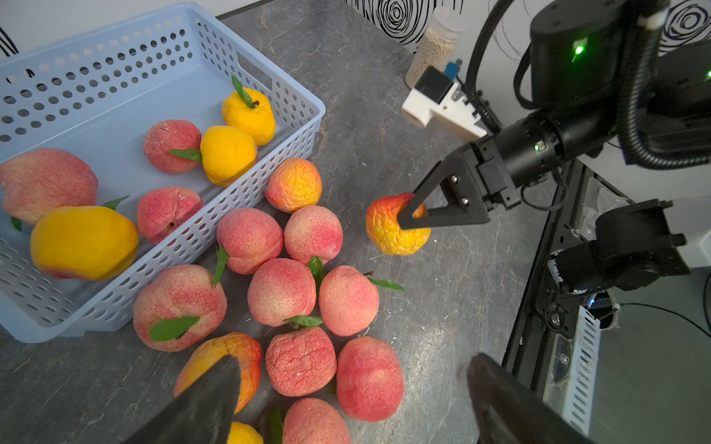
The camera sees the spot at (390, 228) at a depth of 0.256 m.
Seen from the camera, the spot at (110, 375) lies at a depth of 0.237 m.
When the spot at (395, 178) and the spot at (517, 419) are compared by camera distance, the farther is the spot at (395, 178).
